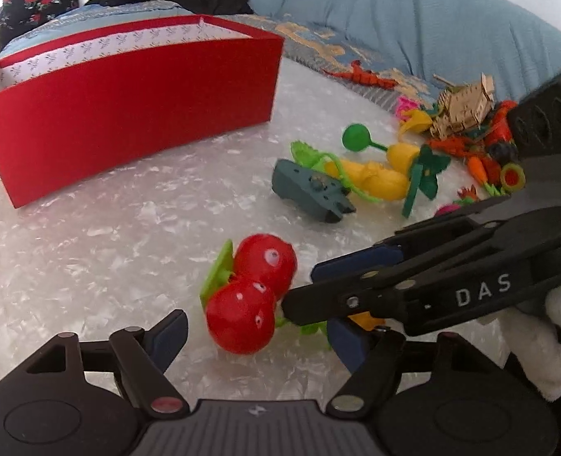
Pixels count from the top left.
<question>What's the difference between how far point (60, 85) is and how far point (321, 316) is from the camera? Give it in millimetres. Leave out the unit.</question>
<answer>35</answer>
<question>Need the farther of point (130, 234) and point (181, 187) from the camera.</question>
<answer>point (181, 187)</answer>
<question>What's the camera's distance to point (232, 73)? Give it in millimetres. Leave out the unit.</question>
<answer>276</answer>
<question>Looking at this photo, what's the depth of point (43, 51)? Give it in millimetres. Leave out the unit.</question>
<answer>242</answer>
<question>Guess how far point (138, 208) is from the lens. Give it in millimetres. Leave out the unit.</question>
<answer>230</answer>
<question>What's the straight distance from point (60, 85) over to point (232, 73)? Give it in millimetres. Leave out the unit.</question>
<answer>166</answer>
